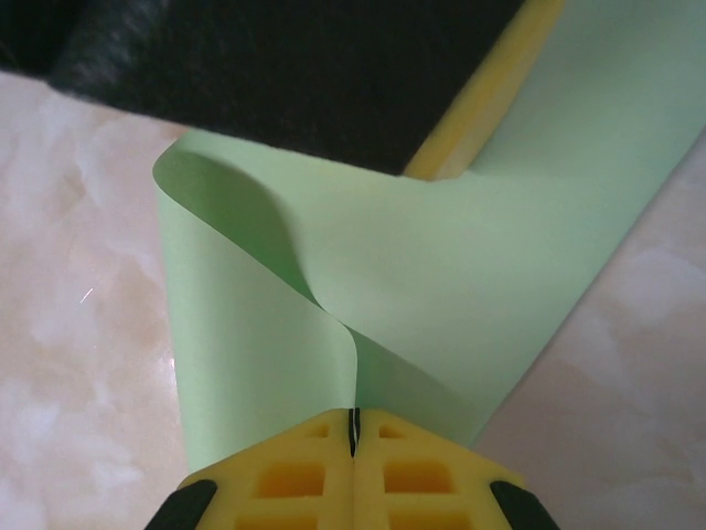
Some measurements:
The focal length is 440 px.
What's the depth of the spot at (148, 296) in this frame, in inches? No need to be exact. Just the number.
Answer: 4
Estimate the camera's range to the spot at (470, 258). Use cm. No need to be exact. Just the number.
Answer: 9
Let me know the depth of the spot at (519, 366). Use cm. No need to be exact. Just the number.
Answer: 9
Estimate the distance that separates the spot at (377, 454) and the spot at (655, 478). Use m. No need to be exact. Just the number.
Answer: 0.05
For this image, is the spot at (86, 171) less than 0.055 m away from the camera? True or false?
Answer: False.
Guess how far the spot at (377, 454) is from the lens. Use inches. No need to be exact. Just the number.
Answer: 3
